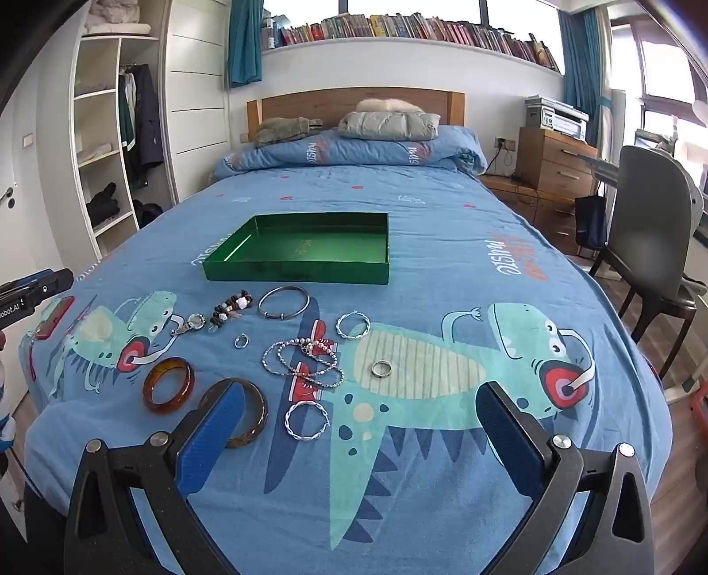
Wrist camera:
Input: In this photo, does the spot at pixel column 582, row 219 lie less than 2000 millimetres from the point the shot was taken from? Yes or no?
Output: yes
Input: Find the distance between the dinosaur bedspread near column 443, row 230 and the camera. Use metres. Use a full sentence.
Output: Looking through the camera, the dinosaur bedspread near column 443, row 230 is about 0.557 metres away.
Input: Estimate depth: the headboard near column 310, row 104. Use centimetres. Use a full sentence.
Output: The z-distance from the camera to the headboard near column 310, row 104 is 152.7 centimetres.
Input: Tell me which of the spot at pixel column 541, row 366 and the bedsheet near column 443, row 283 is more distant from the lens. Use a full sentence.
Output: Comparing the spot at pixel column 541, row 366 with the bedsheet near column 443, row 283, the object at greater depth is the bedsheet near column 443, row 283.
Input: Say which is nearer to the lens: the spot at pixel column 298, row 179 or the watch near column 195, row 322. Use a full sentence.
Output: Comparing the spot at pixel column 298, row 179 and the watch near column 195, row 322, the smaller distance from the camera belongs to the watch near column 195, row 322.
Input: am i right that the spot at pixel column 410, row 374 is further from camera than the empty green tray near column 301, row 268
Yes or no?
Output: no
